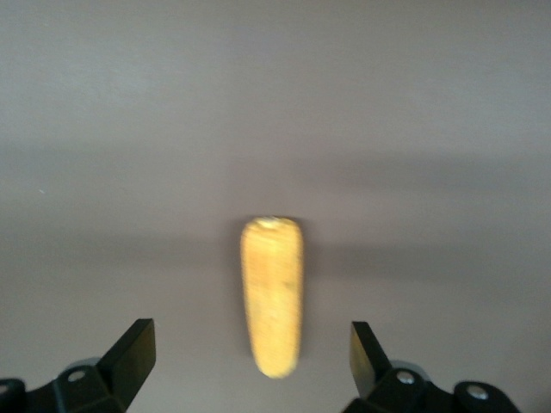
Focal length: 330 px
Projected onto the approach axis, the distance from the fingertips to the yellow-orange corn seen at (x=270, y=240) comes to 11.2 centimetres.
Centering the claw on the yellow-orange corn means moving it 0.6 centimetres right and 2.0 centimetres up.
